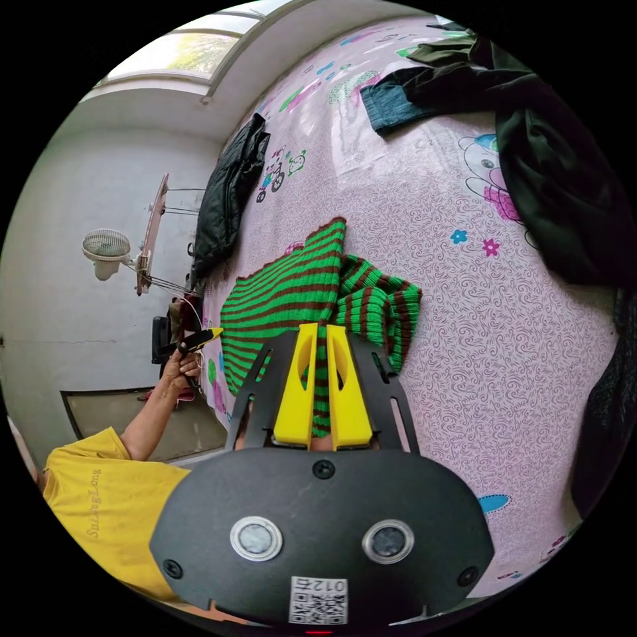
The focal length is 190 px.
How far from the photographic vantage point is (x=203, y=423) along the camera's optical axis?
1719mm

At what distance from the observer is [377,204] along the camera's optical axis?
0.214m

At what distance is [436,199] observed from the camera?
157mm

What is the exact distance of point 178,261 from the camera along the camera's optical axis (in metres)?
1.387

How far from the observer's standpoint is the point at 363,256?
0.232m

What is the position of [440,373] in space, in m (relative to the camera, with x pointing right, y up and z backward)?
(0.121, -0.050, -0.156)

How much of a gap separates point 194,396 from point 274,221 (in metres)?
1.907

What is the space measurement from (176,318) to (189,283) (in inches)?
9.78

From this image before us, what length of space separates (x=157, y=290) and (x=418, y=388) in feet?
6.070

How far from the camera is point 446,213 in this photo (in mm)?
151

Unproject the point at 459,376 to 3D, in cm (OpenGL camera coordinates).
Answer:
(13.5, -5.0, -14.3)

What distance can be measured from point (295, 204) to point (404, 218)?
0.252 metres

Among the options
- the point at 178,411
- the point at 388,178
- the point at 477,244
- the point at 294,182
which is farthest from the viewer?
the point at 178,411

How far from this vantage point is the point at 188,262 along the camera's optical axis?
144.6 cm

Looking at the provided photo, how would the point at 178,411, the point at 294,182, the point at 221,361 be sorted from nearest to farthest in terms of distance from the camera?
the point at 294,182 → the point at 221,361 → the point at 178,411

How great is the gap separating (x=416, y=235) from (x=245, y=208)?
59.6cm

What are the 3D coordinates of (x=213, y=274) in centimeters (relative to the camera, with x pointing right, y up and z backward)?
(-51.4, 24.1, -81.7)

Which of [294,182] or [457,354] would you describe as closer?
[457,354]

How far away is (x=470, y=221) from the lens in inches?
5.25

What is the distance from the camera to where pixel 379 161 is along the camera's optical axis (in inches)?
8.09

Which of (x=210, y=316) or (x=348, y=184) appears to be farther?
(x=210, y=316)

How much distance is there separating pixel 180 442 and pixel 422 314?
2560 mm

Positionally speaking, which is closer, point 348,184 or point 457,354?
point 457,354
